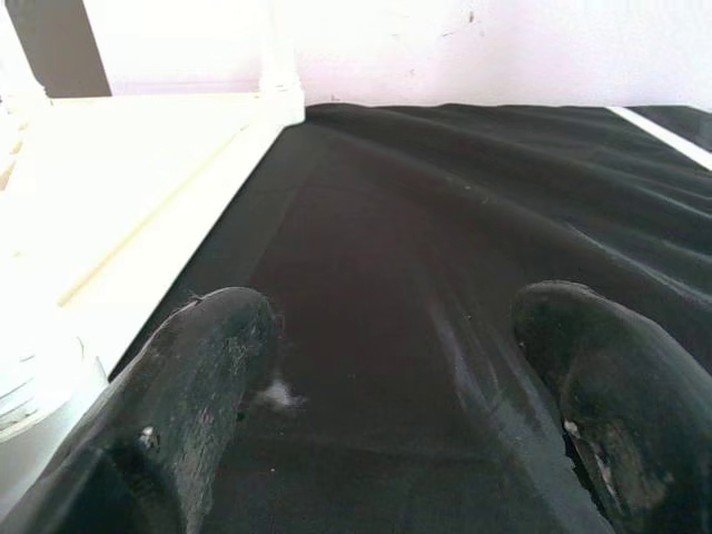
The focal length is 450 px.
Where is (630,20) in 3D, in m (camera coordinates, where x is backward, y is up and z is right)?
(-0.571, 0.306, 0.348)

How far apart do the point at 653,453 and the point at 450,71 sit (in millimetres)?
647

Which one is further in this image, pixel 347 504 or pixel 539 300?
pixel 347 504

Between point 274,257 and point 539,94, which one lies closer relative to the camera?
point 274,257

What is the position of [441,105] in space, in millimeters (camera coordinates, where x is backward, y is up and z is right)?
(-653, 227, 123)

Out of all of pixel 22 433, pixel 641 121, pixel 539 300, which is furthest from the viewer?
pixel 641 121

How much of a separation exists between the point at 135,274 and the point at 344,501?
19.6 centimetres

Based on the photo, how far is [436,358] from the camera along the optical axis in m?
0.250

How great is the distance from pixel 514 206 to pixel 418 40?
360 millimetres

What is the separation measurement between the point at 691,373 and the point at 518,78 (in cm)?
64.6

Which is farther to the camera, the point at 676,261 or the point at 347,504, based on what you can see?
the point at 676,261

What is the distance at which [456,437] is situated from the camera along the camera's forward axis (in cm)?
21.1

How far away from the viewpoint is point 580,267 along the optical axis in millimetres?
310

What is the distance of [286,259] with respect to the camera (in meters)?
0.328

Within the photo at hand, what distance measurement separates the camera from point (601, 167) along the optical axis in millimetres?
445

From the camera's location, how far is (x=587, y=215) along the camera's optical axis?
388 millimetres

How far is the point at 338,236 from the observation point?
1.170 ft

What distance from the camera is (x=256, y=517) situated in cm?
17.5

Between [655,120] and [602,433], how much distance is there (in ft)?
2.129

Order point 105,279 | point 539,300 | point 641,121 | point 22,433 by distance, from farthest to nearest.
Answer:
point 641,121 → point 105,279 → point 22,433 → point 539,300

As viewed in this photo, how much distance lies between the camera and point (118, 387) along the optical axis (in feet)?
0.202

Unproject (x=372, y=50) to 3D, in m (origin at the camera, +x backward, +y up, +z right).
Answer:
(-0.632, 0.297, 0.022)

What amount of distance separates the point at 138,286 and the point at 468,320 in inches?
8.01
